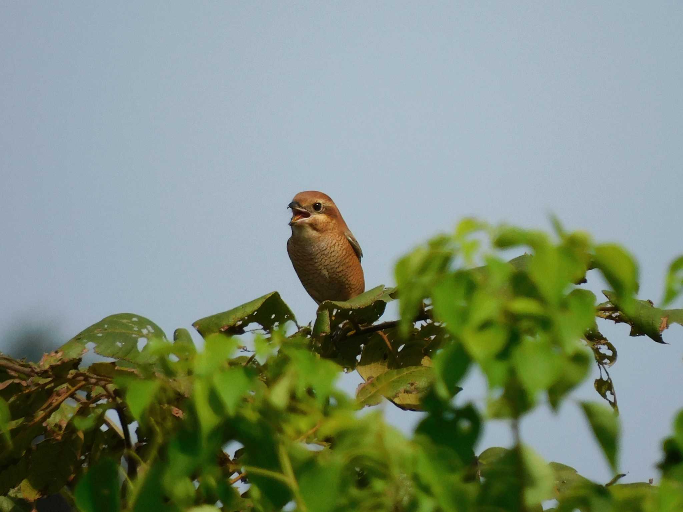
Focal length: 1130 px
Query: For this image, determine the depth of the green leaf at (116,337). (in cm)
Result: Approx. 80.3 centimetres
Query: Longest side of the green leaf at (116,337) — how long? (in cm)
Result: Approx. 7.6 centimetres
